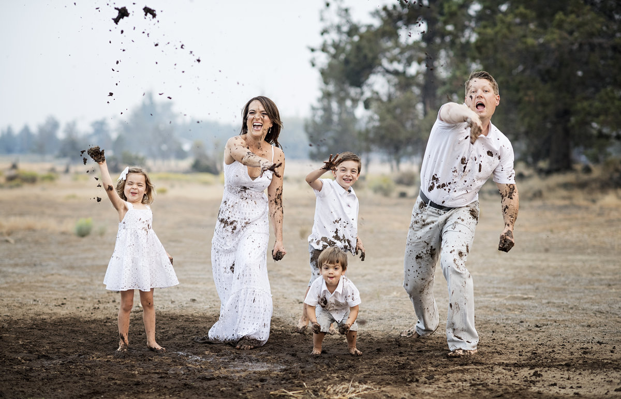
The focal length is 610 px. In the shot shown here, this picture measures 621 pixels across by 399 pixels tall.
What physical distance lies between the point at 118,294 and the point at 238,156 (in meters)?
4.18

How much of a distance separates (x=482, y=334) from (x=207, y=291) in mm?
4253

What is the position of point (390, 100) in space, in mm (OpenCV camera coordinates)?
(4700, -5774, 35531)

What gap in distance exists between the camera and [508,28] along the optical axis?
22.8 m

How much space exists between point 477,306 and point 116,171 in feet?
166

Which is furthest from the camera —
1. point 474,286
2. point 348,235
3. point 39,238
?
point 39,238

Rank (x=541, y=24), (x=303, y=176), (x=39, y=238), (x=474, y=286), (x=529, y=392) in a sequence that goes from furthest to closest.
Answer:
(x=303, y=176) → (x=541, y=24) → (x=39, y=238) → (x=474, y=286) → (x=529, y=392)

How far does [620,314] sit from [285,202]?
2203cm

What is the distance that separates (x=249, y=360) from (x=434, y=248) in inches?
73.0

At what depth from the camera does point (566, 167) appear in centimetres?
3034

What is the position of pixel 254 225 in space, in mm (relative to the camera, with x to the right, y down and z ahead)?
(-526, 247, 5703)

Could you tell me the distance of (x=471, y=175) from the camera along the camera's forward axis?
5.09 m

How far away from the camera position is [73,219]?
20422mm

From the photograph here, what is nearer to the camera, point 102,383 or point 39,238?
point 102,383

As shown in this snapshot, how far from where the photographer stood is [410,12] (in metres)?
27.9

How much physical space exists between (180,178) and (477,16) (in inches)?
1159

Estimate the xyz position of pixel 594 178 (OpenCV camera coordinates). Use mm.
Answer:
(12512, -912, 26812)

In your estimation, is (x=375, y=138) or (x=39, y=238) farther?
(x=375, y=138)

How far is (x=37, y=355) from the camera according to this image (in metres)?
5.07

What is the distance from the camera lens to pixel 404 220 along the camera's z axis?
21.0 m

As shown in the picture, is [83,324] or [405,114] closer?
[83,324]

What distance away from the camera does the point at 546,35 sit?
21703 mm

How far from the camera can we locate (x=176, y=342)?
564 centimetres
